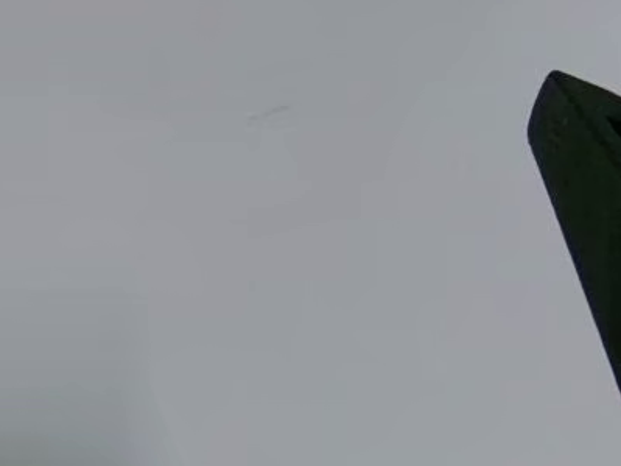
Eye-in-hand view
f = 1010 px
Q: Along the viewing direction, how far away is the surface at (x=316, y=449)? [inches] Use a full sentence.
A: From the viewpoint of this photo, the surface at (x=316, y=449) is 12.7 inches away.
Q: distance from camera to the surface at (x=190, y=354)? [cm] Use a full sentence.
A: From the viewpoint of this photo, the surface at (x=190, y=354) is 32.7 centimetres away.
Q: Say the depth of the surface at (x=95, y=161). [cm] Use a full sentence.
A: In camera coordinates, the surface at (x=95, y=161) has a depth of 35.2 centimetres.
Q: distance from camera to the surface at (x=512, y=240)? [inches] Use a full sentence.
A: Seen from the camera, the surface at (x=512, y=240) lies at a depth of 15.1 inches.
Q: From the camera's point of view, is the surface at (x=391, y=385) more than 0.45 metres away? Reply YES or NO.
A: NO
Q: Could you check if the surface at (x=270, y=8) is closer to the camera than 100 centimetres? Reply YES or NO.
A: YES
